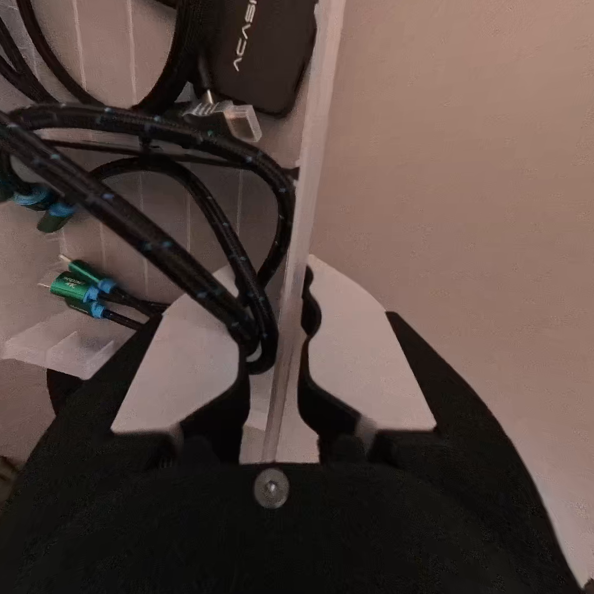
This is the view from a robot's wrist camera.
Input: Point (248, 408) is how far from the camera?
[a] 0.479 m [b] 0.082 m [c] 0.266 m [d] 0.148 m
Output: b
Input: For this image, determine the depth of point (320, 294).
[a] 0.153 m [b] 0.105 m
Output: b
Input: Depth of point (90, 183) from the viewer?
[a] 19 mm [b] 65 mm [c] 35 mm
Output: b
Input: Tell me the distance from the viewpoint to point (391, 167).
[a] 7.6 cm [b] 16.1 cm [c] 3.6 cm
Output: b
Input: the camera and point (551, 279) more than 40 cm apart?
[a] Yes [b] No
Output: b
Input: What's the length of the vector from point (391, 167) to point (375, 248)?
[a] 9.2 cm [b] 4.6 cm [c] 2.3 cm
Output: b
